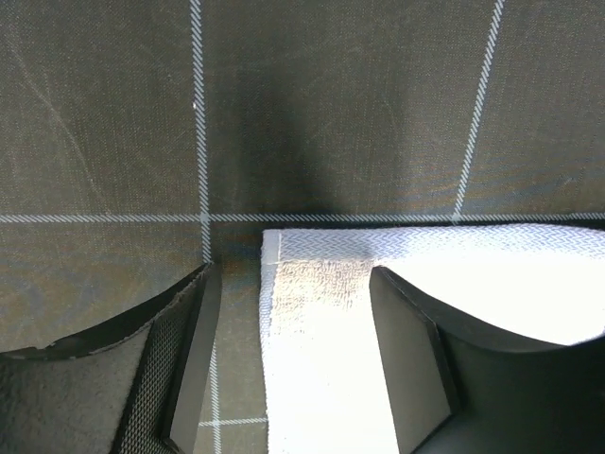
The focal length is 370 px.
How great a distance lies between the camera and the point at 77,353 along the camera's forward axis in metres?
0.06

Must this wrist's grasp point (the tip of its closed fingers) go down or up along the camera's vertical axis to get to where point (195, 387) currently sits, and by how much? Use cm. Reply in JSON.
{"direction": "down", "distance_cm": 3.1}

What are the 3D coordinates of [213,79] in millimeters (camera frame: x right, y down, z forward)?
(-31, -51, 127)

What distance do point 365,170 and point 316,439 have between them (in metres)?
0.14

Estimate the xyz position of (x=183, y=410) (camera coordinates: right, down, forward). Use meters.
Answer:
(-0.033, 0.050, 0.102)

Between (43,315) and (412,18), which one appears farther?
(43,315)

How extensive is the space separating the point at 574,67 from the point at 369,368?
0.15 m

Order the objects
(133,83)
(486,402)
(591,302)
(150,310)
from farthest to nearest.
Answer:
(591,302) → (133,83) → (150,310) → (486,402)

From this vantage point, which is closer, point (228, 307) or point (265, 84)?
point (265, 84)

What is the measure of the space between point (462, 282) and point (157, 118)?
14.1cm

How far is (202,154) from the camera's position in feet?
0.44

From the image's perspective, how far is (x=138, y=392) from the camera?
0.243 feet

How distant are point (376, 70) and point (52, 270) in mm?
145

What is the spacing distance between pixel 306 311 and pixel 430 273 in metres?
0.06

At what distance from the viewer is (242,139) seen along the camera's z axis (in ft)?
0.44

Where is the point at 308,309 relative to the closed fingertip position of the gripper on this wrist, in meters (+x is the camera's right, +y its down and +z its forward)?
(0.006, 0.017, 0.011)

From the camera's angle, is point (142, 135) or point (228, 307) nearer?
point (142, 135)

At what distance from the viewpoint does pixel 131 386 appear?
71 millimetres

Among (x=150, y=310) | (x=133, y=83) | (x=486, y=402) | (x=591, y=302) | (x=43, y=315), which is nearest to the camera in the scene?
(x=486, y=402)

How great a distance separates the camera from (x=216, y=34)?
12.2cm

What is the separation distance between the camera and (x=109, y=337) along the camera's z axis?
0.08 metres

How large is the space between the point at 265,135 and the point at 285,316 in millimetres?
76

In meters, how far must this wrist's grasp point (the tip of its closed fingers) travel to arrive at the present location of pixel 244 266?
0.02

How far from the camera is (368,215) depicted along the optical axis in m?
0.15

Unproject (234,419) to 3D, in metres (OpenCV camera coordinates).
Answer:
(-0.034, 0.094, 0.183)

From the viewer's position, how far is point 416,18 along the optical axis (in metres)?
0.13

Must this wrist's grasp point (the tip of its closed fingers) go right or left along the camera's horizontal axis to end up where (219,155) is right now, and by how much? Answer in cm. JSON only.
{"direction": "left", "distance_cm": 2.7}
